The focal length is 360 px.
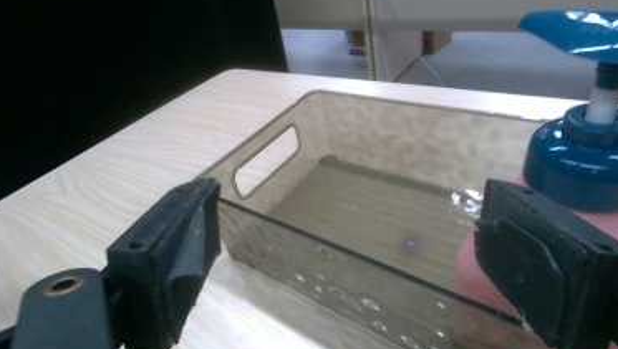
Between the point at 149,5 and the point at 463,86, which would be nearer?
the point at 149,5

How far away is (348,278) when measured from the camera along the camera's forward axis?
194 mm

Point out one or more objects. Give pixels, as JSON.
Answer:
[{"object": "clear plastic bin", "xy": [362, 215]}]

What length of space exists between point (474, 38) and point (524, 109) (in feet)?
6.853

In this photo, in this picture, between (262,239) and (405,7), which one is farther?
(405,7)

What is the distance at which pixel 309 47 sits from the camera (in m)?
2.679

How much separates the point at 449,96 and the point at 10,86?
3.123 ft

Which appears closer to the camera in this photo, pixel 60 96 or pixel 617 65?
pixel 617 65

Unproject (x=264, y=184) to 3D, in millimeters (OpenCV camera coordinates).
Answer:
(-39, 9, 315)

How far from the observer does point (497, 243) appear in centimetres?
8.8

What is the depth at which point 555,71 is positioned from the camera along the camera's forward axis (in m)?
1.681

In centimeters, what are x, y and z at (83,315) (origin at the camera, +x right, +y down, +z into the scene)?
(-3.4, 2.1, 5.4)

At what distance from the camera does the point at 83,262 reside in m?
0.328

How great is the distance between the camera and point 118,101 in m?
1.100

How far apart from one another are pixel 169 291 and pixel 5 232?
0.439 metres

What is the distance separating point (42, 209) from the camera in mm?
413

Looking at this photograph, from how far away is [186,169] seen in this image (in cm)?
42.0
